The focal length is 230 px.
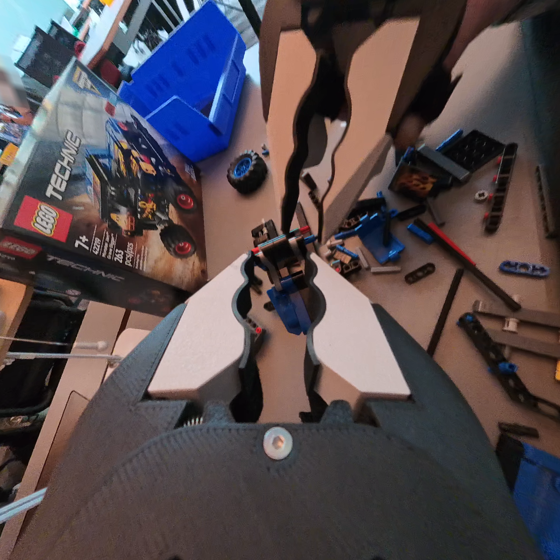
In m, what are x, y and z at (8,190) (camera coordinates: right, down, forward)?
(-0.215, -0.071, 0.185)

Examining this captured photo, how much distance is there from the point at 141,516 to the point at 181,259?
0.280 m

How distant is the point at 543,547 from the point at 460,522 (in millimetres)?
158

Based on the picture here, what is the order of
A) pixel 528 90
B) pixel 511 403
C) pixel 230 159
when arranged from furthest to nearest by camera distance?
pixel 230 159 → pixel 528 90 → pixel 511 403

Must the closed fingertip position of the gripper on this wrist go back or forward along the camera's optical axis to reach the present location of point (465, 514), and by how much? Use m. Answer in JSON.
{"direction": "back", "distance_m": 0.111}

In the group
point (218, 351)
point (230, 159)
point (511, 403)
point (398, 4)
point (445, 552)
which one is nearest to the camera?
point (445, 552)

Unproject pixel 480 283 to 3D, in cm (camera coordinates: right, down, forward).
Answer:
(14.4, 0.2, 16.8)

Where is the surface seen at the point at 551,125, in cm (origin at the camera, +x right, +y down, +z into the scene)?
(18.8, -10.7, 16.2)

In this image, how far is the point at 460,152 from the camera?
0.657 feet

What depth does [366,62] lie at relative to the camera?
10.7 centimetres

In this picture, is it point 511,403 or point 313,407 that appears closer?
point 511,403

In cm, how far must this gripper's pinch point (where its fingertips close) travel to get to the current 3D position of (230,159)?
30.8

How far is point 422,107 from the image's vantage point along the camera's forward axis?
0.121 meters

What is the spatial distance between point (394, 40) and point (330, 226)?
0.272 ft

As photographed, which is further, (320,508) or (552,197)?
(552,197)

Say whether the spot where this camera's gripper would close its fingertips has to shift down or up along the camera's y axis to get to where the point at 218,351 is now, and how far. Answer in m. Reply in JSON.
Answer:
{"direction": "down", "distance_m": 0.038}

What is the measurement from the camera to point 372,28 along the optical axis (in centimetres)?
10.9

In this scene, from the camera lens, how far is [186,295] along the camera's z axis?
28.9 centimetres

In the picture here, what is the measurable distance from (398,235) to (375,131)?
0.388 feet

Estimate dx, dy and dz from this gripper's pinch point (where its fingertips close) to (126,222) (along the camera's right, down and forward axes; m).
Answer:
(-0.160, -0.045, 0.093)

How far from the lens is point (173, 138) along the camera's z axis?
0.383 m

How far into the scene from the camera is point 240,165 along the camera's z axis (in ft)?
1.080

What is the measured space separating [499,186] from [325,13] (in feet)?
0.548

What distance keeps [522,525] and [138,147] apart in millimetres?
408

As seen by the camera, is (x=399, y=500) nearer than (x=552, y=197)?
Yes

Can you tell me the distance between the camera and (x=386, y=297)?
198 mm

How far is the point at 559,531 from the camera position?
11.6 cm
